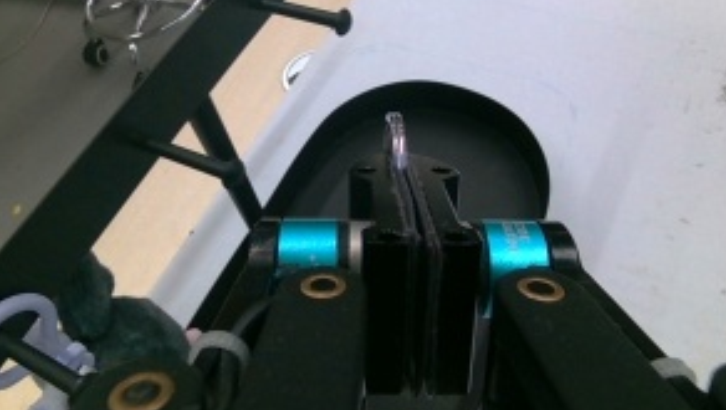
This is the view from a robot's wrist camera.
> quick q: the surface at x=6, y=207 under 50 cm from the cam? Answer in JSON.
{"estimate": false}
> does the surface at x=568, y=1 sit closer to the lens than the surface at x=466, y=304 does
Answer in JSON.
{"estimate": false}
> From the camera, how far is the surface at x=326, y=306 in centimeters? Answer in JSON.
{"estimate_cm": 6.7}
> Which sits closer to the camera, the surface at x=279, y=41 or the surface at x=592, y=227, in this frame? Answer in JSON.
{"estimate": "surface at x=592, y=227"}
